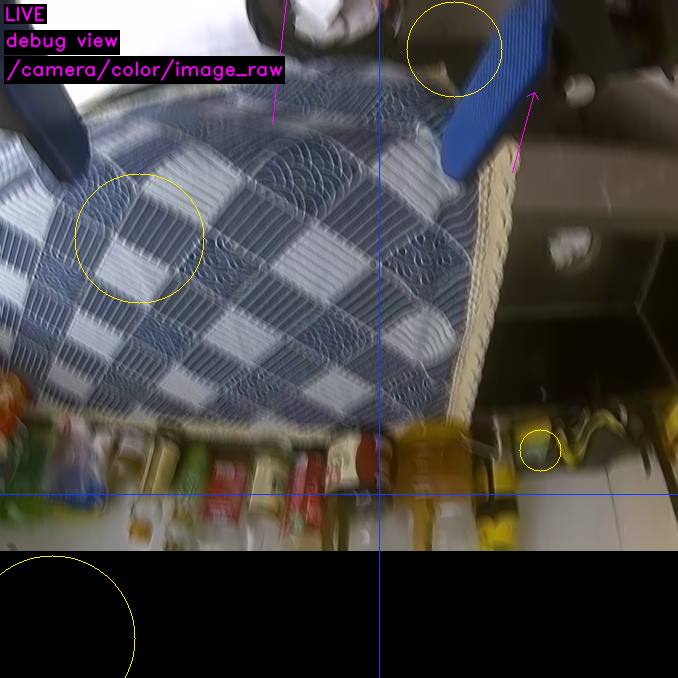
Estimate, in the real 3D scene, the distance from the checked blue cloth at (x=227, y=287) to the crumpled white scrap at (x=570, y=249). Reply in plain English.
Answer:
As the crow flies, the checked blue cloth at (x=227, y=287) to the crumpled white scrap at (x=570, y=249) is 52.2 centimetres.
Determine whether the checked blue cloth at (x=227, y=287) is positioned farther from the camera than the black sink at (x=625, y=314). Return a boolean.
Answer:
false
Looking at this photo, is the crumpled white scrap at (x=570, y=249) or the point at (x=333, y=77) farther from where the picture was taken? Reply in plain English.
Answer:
Of the crumpled white scrap at (x=570, y=249) and the point at (x=333, y=77), the more remote from the camera is the crumpled white scrap at (x=570, y=249).
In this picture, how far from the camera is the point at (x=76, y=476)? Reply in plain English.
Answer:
From the look of it, the point at (x=76, y=476) is 59.9 centimetres from the camera.
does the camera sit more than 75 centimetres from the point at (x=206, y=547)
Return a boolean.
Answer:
false
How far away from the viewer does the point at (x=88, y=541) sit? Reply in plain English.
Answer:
The range from the camera to the point at (x=88, y=541) is 55.6 centimetres.
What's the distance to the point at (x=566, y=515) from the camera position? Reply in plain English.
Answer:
In this image, the depth of the point at (x=566, y=515) is roughly 56.7 centimetres.
